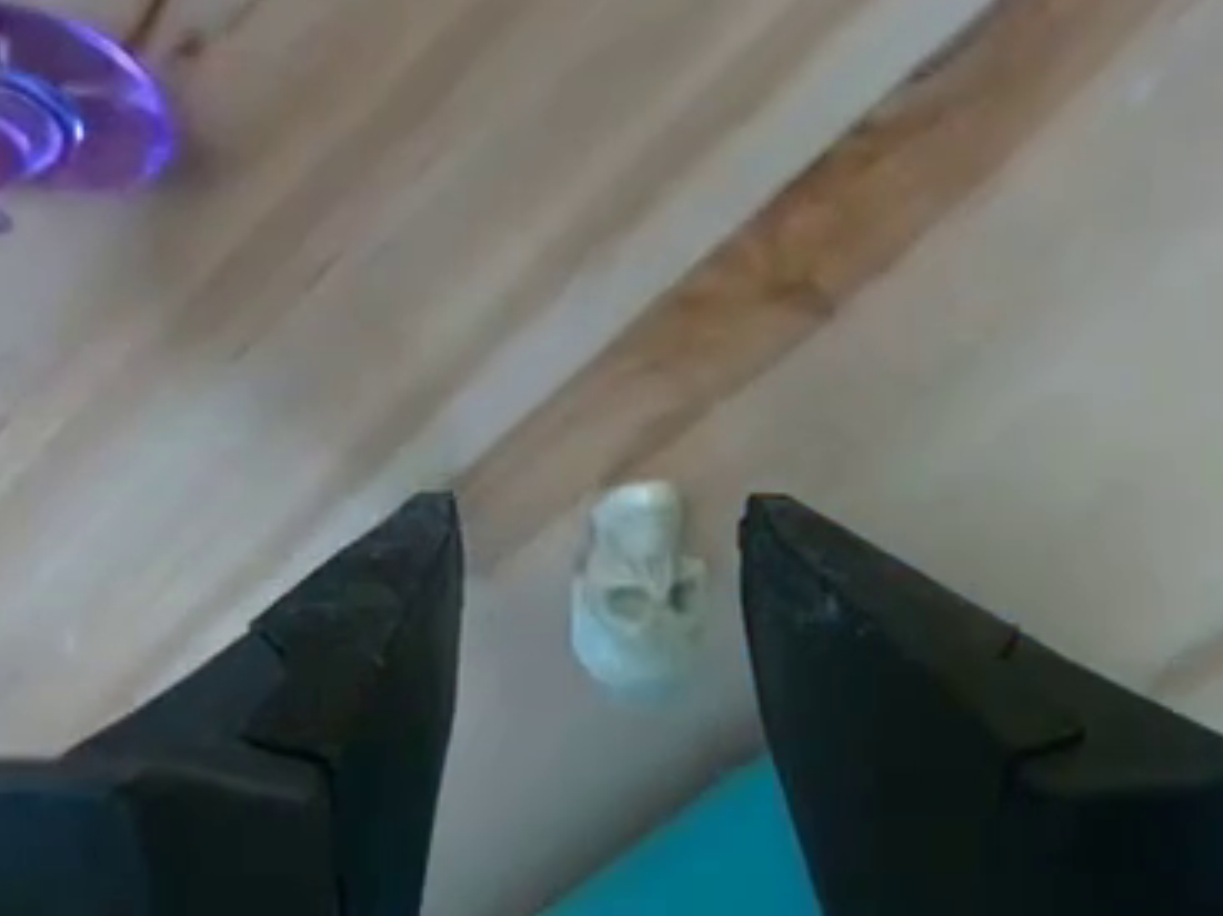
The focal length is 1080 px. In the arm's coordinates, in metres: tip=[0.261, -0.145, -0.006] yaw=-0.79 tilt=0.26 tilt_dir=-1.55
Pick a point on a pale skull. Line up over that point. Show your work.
Pale skull: at (631, 591)
Where the gripper would land: (593, 501)
Error right in the picture ≈ 0.005 m
Error up in the picture ≈ -0.013 m
Picture right, in the arm's axes = (cos(yaw), sin(yaw)) = (cos(-0.79), sin(-0.79)) = (0.704, -0.710)
Picture up, in the arm's axes = (-sin(yaw), cos(yaw)) = (0.710, 0.704)
Move = error right * picture right + error up * picture up = 0.005 * (0.704, -0.710) + (-0.013) * (0.710, 0.704) = (-0.006, -0.013) m
Target = tip + move = (0.261, -0.145) + (-0.006, -0.013) = (0.255, -0.158) m
Distance to move = sqrt((-0.006)^2 + (-0.013)^2) = 0.014 m
Lined up before moving (within 0.02 m)? 0.014 < 0.02, so yes
